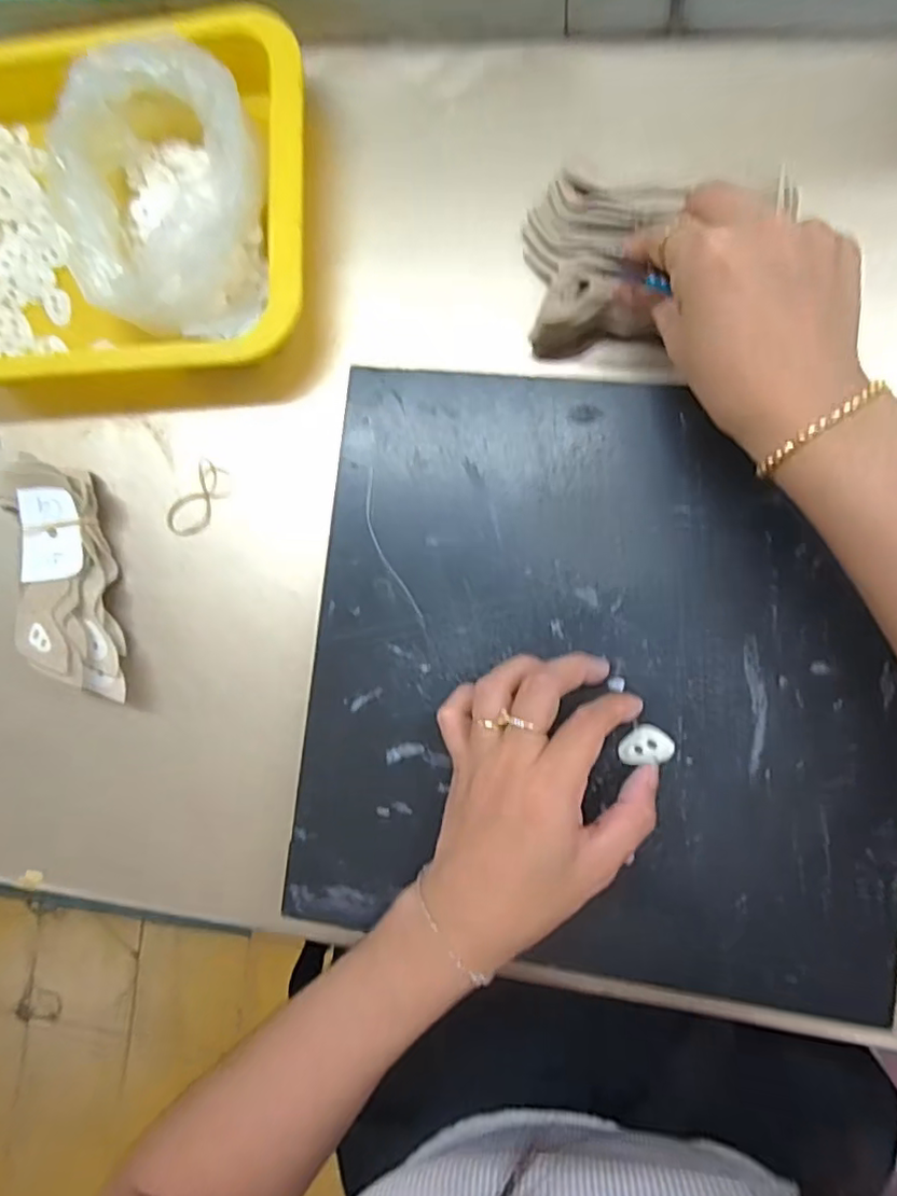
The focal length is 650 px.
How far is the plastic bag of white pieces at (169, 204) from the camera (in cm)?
36.7
